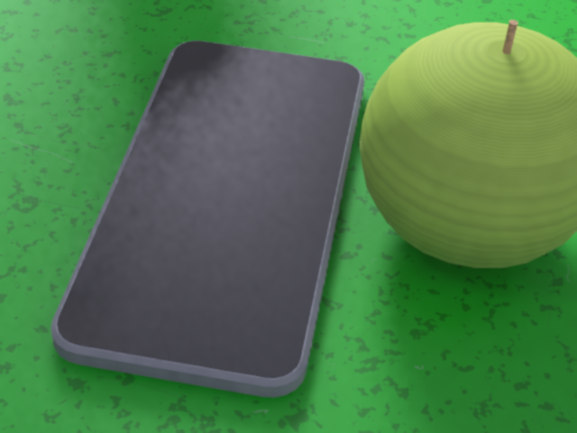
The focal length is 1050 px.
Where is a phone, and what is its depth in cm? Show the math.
Location: (218, 224)
Edges: (108, 192), (333, 237)
Size in pixels = sqrt((333 - 108)^2 + (237 - 192)^2) = 229 px
Real size ≈ 7.6 cm
Distance from the camera = focal length * real size / size in pixels = 1050 * 7.6 / 229 = 34.8 cm
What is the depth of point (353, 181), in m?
0.368
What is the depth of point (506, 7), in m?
0.453
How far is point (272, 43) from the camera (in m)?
0.425
